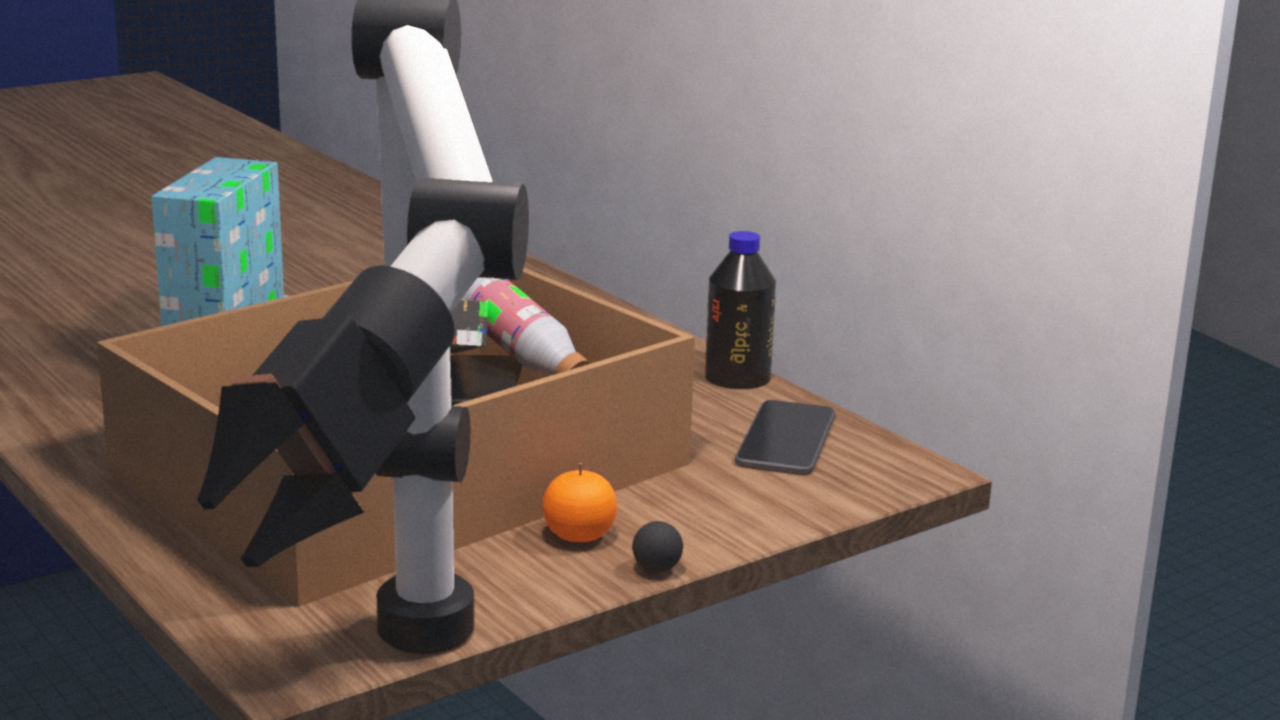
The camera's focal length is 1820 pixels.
the ball at [657, 546]/the bottle at [740, 317] farther from lens ... bottle
the phone at [785, 437] camera range (m) ... 1.6
pixel [499, 528] camera depth (m) ... 1.5
distant one of pixel [596, 370], pixel [0, 483] ... pixel [0, 483]
farther from lens, pixel [762, 42] or pixel [1147, 258] ... pixel [762, 42]
estimated 3D distance, pixel [771, 464] to the ball at [657, 546] (m) ... 0.2
distance camera to pixel [771, 464] (m) ... 1.6
pixel [731, 245] observed depth (m) ... 1.7
